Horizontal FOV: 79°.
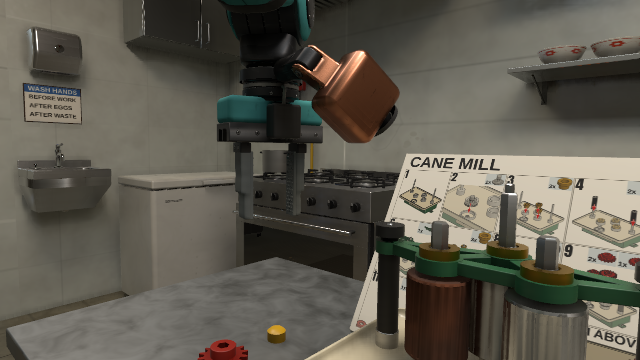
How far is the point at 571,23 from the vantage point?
68.74 inches

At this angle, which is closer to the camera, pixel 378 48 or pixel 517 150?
pixel 517 150

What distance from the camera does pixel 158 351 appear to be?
52.2 centimetres

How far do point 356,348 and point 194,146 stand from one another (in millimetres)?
3066

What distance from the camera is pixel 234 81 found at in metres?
3.396

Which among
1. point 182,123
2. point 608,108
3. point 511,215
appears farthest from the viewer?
point 182,123

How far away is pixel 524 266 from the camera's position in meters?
0.285

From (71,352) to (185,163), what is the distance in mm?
2799

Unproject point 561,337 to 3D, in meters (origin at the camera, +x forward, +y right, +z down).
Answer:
(0.262, 0.161, 0.105)

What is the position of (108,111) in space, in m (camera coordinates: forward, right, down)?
(2.726, -1.471, -0.477)

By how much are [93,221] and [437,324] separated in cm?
290.2

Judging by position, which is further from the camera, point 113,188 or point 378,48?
point 113,188

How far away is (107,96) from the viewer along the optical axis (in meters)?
2.715

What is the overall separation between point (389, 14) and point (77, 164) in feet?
7.288

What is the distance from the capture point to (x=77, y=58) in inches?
95.24

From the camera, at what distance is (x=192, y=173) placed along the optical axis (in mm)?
3032

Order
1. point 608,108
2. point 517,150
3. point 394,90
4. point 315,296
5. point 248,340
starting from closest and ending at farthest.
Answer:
point 394,90
point 248,340
point 315,296
point 608,108
point 517,150

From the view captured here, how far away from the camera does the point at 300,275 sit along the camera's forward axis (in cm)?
84.1

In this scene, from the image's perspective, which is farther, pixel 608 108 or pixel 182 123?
pixel 182 123

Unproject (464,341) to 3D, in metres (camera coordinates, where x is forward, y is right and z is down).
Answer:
(0.326, 0.120, 0.134)

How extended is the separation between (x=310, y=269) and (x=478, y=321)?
1.888 ft

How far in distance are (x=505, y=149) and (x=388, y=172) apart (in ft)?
2.157

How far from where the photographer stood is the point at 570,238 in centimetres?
46.5
